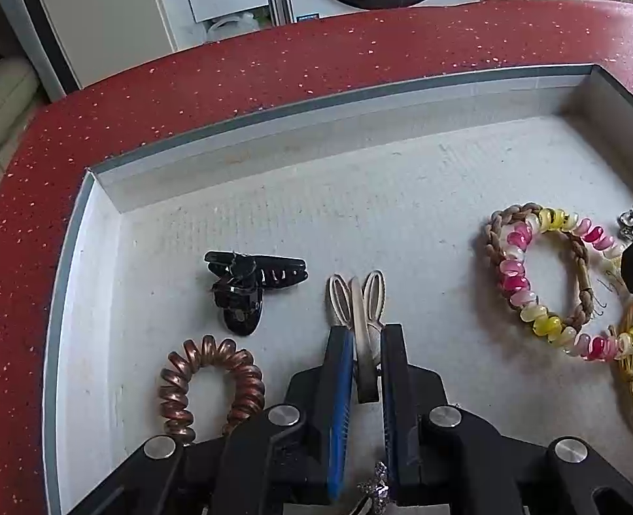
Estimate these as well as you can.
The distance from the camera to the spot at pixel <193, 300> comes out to 16.8 centimetres.
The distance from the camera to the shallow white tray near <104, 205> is 19.0 centimetres.
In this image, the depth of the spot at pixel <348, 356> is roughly 10.6 centimetres.
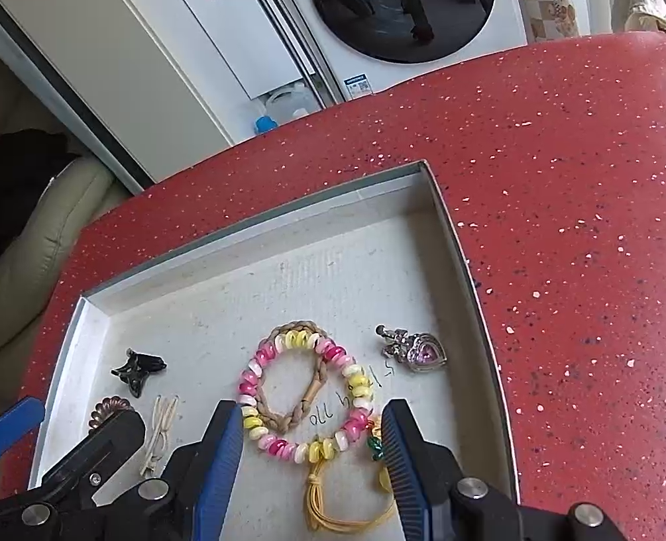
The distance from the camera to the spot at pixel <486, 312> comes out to 19.2 centimetres.
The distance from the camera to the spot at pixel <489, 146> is 26.4 centimetres.
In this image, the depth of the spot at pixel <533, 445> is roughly 14.5 centimetres.
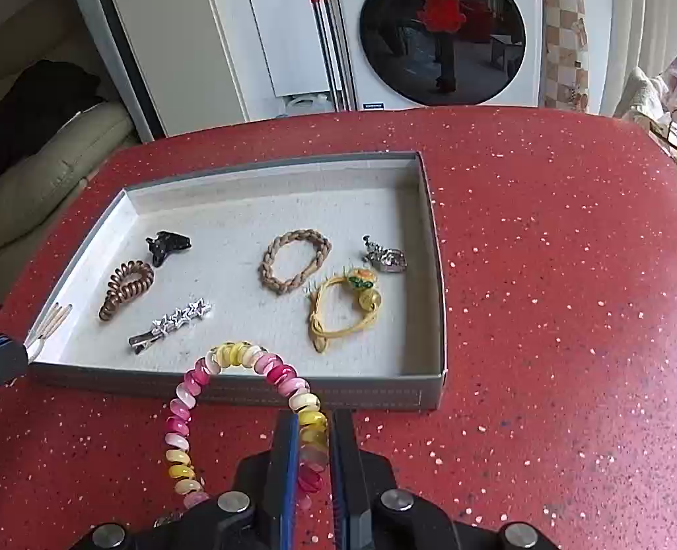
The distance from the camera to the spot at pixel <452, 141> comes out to 40.3 centimetres.
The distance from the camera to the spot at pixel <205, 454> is 20.3 centimetres.
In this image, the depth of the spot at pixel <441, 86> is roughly 115.0 centimetres.
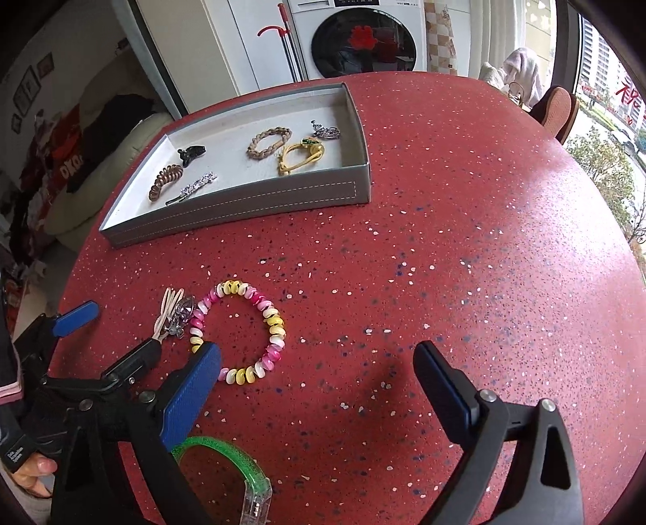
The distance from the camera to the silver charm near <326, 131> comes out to 23.0 centimetres.
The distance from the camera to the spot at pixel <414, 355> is 11.1 centimetres.
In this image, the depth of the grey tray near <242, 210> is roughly 18.8 centimetres.
